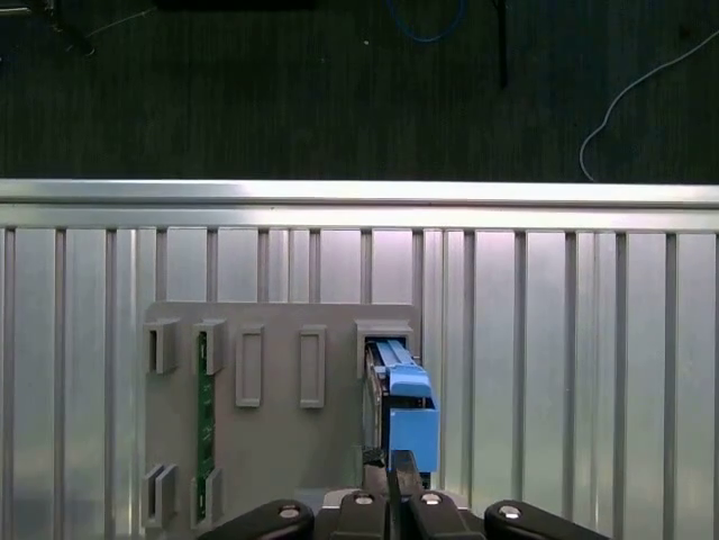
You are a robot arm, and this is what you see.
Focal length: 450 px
the holder plate @ (282,451) distance from viewpoint (inches) = 13.2
nearer to lens (the green memory stick @ (205,417) / the surface at (380,489)) = surface at (380,489)
the disk @ (401,396) camera range (inches) = 7.4
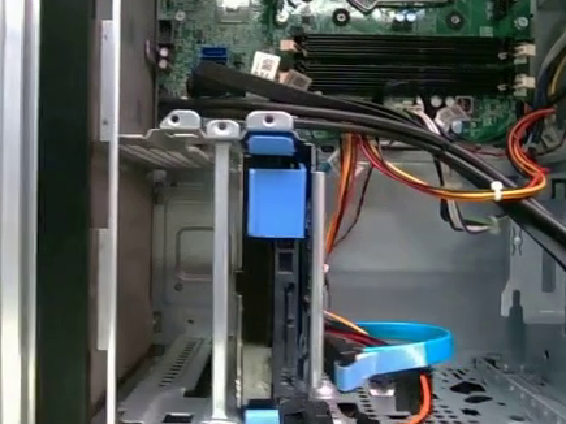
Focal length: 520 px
the disk @ (275,278) distance from viewpoint (inches) = 7.9
nearer to lens (the surface at (298,411) / the surface at (267,353)) = surface at (298,411)
the surface at (168,106) camera range (inches) = 12.1
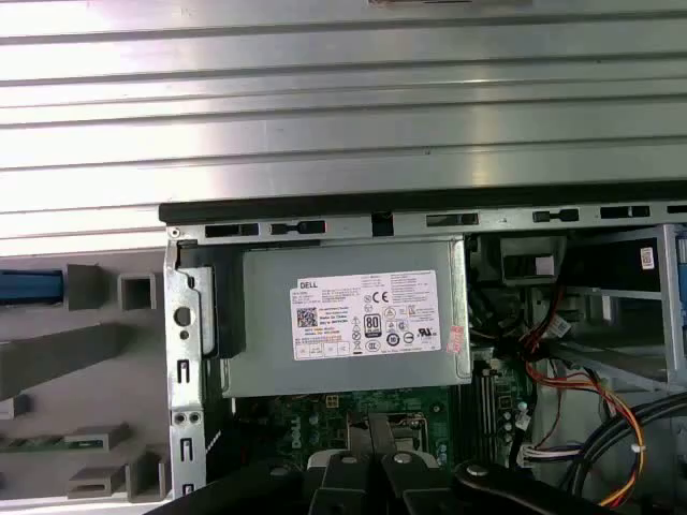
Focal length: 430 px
the surface at (651,496) distance from viewpoint (inches) = 14.4
nearer to lens (the power-supply box @ (344,317) / the surface at (118,383)) = power-supply box @ (344,317)
the surface at (471,386) camera range (inches) = 14.1
